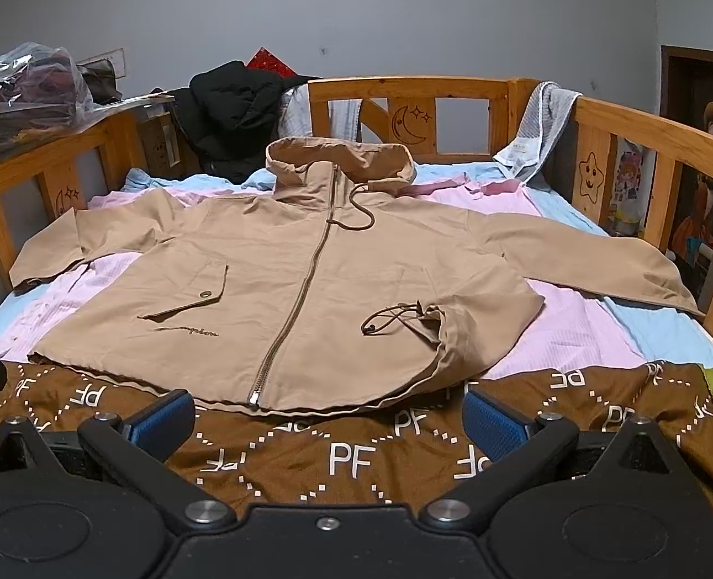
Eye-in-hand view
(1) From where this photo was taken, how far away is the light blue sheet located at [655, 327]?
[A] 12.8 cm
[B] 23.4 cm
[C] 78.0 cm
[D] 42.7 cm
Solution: [D] 42.7 cm
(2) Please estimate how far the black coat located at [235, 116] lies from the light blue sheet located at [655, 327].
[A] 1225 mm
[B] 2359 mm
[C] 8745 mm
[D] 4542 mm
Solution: [A] 1225 mm
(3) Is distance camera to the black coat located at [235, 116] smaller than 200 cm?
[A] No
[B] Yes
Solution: [B] Yes
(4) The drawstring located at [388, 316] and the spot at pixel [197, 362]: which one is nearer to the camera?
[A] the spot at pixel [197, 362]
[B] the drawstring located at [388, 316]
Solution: [A] the spot at pixel [197, 362]
